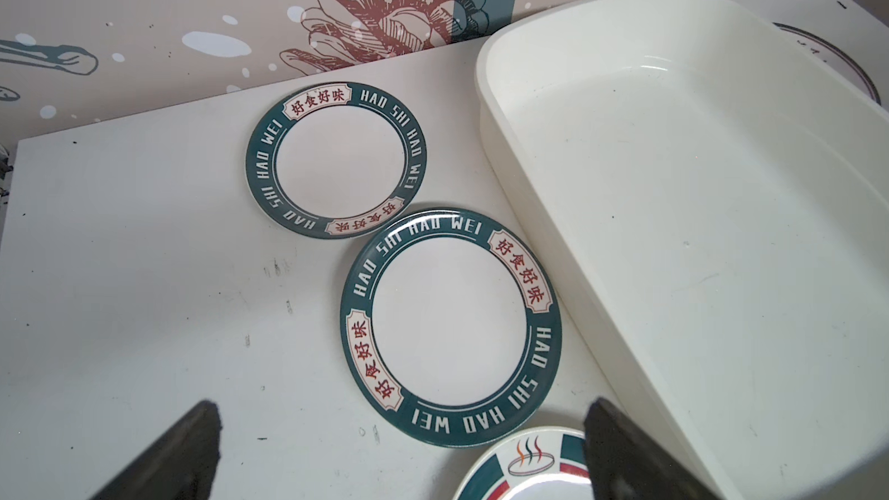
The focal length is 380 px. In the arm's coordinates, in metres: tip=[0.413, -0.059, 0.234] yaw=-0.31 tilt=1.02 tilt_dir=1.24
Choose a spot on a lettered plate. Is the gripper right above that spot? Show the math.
Lettered plate: pixel (449, 305)
Spot straight below the gripper: (391, 438)
Error right in the image ≈ 0.048 m
Error up in the image ≈ 0.092 m
Image right, in the arm's axes = (cos(yaw), sin(yaw)) = (cos(-0.31), sin(-0.31)) = (0.952, -0.305)
Image up, in the arm's axes = (-sin(yaw), cos(yaw)) = (0.305, 0.952)
Move = error right × image right + error up × image up = 0.048 × (0.952, -0.305) + 0.092 × (0.305, 0.952) = (0.074, 0.073) m
Target = tip + move = (0.413, -0.059) + (0.074, 0.073) = (0.487, 0.014) m
Length of the move = √(0.074² + 0.073²) = 0.104 m
Lined up (within 0.02 m)? 0.104 ≥ 0.02, so no
